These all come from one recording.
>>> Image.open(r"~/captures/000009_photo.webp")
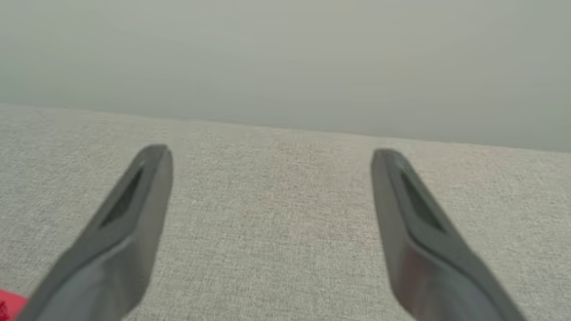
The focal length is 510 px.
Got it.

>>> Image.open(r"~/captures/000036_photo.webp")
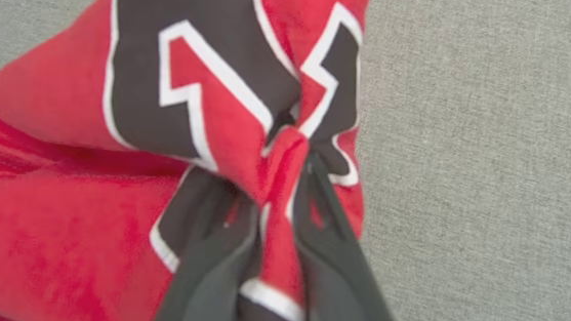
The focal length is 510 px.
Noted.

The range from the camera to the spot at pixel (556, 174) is 26.0 cm.
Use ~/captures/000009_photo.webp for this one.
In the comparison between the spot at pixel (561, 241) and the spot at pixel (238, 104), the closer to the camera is the spot at pixel (561, 241).
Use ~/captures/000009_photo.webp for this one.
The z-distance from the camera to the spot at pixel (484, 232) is 36.0 cm.
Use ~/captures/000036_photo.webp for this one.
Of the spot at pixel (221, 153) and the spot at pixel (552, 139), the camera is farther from the spot at pixel (552, 139).
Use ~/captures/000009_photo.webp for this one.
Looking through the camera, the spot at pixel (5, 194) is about 35.3 cm away.
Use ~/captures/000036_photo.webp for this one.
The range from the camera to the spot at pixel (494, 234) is 24.6 cm.
